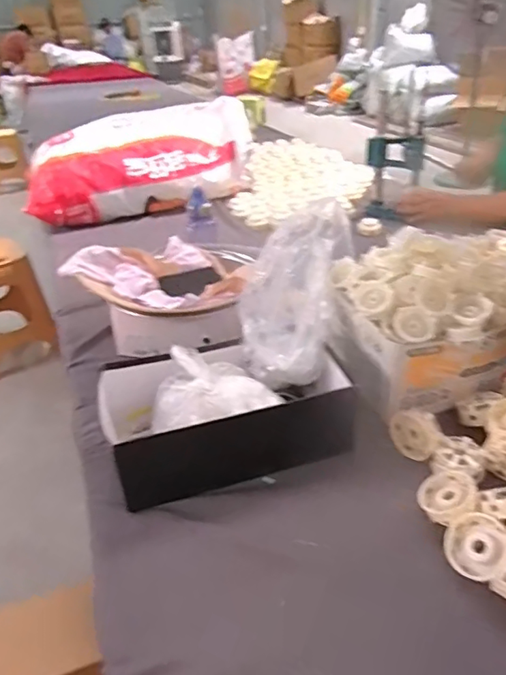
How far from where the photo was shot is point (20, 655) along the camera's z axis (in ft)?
3.426

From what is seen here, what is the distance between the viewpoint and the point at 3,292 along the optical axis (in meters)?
2.110

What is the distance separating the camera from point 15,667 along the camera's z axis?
1.032 metres

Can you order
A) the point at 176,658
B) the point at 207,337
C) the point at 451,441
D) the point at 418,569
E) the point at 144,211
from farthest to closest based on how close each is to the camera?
the point at 144,211 > the point at 207,337 > the point at 451,441 > the point at 418,569 > the point at 176,658

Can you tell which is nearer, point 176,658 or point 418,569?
point 176,658

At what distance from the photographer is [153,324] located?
38.16 inches

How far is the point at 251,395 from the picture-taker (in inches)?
27.65

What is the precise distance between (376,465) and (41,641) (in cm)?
78.6

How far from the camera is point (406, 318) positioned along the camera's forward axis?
0.725m

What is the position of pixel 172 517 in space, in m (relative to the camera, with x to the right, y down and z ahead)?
(-0.101, 0.225, 0.674)

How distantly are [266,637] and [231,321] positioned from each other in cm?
48.9

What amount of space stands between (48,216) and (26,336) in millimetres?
761

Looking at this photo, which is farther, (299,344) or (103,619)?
(299,344)

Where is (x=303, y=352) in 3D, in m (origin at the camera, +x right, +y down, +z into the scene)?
(0.072, 0.021, 0.770)

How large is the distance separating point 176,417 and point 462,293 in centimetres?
42.9

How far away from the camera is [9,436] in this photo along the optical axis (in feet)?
5.950

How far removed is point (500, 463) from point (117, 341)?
66.2 cm

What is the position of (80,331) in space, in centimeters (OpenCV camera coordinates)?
(-33.7, -1.3, 105.5)

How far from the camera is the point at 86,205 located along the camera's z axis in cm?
152.3

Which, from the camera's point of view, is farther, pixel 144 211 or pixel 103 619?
pixel 144 211

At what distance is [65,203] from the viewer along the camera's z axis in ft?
4.983

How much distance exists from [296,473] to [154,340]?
0.391 meters

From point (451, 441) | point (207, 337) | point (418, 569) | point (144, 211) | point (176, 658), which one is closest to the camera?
point (176, 658)
